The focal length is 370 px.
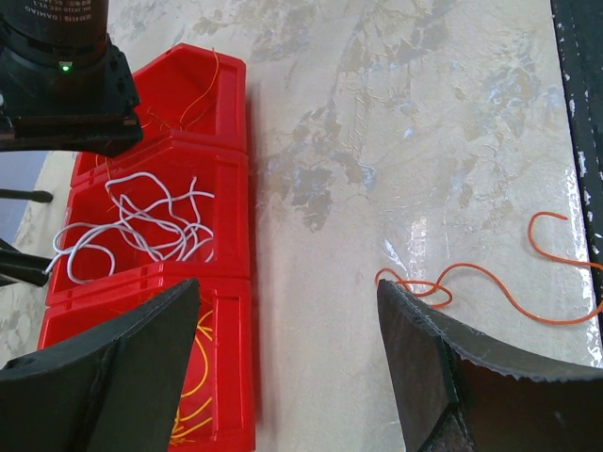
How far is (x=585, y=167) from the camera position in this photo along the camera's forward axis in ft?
0.76

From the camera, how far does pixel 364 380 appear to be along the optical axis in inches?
9.82

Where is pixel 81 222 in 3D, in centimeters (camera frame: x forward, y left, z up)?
(34.8, 21.6, 0.6)

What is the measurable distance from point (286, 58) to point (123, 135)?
0.20 metres

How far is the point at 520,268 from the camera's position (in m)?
0.23

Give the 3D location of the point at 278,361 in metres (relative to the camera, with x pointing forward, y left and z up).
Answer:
(0.284, 0.023, -0.102)

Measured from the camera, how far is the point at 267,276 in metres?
0.32

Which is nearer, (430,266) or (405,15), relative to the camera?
(430,266)

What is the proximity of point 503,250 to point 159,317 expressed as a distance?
0.21 meters

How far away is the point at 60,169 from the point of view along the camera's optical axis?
55.8cm

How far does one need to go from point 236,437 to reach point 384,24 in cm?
37.4

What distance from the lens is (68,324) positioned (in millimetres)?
311

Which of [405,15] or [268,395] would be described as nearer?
[268,395]

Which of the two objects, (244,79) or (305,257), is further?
(244,79)

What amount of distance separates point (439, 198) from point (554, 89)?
0.359 feet

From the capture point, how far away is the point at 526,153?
0.825ft

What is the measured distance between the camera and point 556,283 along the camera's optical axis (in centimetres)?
21.7

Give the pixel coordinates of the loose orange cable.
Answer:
[466,266]
